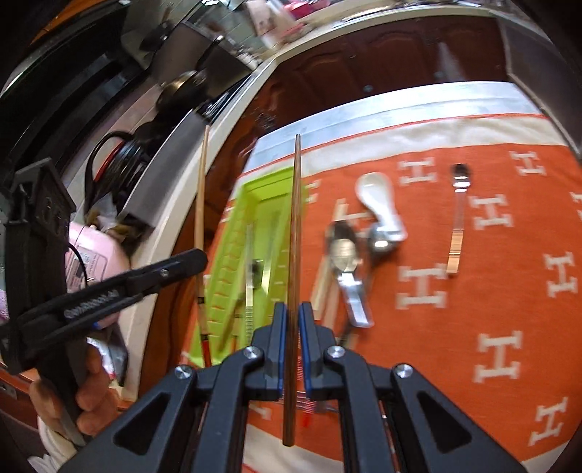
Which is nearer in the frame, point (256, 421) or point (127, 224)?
point (256, 421)

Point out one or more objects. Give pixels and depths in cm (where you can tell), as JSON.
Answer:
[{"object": "slim metal teaspoon", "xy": [458, 218], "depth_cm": 18.9}, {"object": "dark brown chopstick", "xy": [294, 237]}, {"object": "white ceramic spoon", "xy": [378, 200], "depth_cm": 24.8}]

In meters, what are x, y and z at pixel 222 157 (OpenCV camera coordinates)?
(-0.188, -0.254, 0.546)

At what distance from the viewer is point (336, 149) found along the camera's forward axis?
1.123 feet

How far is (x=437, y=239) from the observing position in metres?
0.196

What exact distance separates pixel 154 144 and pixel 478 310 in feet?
3.615

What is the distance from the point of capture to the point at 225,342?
29.3 cm

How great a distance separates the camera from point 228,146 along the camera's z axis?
22.11 inches

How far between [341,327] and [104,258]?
0.478 meters

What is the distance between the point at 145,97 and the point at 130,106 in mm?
109

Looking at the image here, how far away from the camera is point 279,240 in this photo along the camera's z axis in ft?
0.862

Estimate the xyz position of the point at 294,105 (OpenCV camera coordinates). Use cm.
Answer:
(0.9, -66.3, 86.1)

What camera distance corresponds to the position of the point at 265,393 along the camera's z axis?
0.215ft

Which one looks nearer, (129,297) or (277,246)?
(129,297)

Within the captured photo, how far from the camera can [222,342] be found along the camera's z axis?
0.292m

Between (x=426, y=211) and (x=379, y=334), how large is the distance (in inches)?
5.68

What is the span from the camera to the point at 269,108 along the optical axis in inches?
28.17

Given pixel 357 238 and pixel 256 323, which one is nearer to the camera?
pixel 357 238
